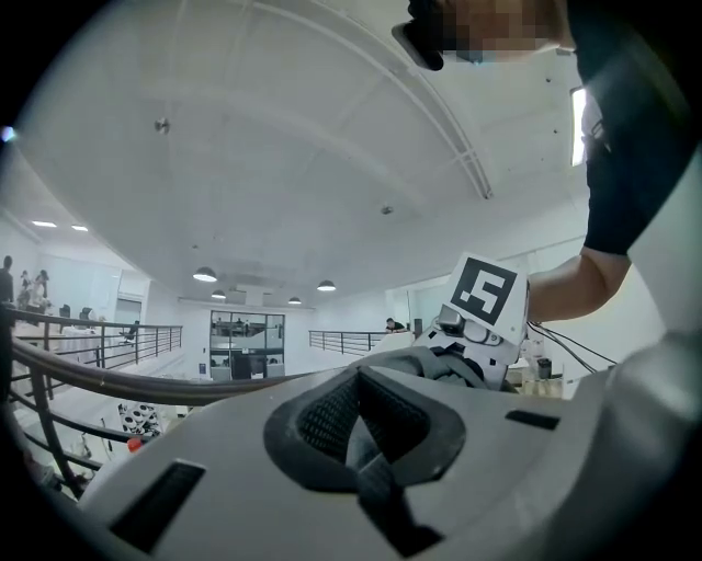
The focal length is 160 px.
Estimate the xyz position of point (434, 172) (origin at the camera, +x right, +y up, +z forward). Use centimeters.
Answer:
(144.9, 193.2, 241.2)

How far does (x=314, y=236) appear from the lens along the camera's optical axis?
14.240 feet

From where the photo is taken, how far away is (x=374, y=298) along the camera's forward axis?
16.574 feet

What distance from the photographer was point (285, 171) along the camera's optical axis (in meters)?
2.42

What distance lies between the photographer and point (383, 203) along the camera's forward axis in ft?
10.81

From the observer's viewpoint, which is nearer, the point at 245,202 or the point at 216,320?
the point at 245,202

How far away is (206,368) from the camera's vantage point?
499.0 cm

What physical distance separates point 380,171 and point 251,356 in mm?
7683

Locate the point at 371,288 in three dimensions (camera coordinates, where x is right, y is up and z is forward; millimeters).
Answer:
(555, -184, 4772)

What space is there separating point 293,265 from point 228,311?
351.3 cm

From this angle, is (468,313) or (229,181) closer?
(468,313)

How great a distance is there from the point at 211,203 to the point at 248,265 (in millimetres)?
2901

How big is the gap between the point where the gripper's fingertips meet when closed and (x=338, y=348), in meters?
6.18

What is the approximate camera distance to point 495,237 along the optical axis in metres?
2.52

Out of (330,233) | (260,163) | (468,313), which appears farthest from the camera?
(330,233)

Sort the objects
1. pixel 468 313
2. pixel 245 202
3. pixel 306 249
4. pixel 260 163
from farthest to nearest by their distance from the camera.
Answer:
pixel 306 249, pixel 245 202, pixel 260 163, pixel 468 313

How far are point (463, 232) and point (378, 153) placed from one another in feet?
7.47

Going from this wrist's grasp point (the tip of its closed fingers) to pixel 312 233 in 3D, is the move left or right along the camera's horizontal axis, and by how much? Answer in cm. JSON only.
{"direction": "left", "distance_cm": 107.8}

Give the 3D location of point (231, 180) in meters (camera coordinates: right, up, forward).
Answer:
(-2.184, 1.865, 2.334)

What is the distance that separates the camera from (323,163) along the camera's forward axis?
2.35 meters

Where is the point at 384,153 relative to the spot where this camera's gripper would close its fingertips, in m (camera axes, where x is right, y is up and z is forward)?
(0.491, 2.050, 2.052)

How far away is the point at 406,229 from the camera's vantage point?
3.98 m

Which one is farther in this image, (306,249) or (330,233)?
(306,249)

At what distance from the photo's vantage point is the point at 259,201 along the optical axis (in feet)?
9.74

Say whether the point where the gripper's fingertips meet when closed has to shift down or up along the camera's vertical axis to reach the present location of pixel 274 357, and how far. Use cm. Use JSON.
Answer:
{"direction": "down", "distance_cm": 312.9}

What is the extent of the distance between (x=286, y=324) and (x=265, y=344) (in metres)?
1.25

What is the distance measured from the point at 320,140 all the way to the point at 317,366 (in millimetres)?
7101
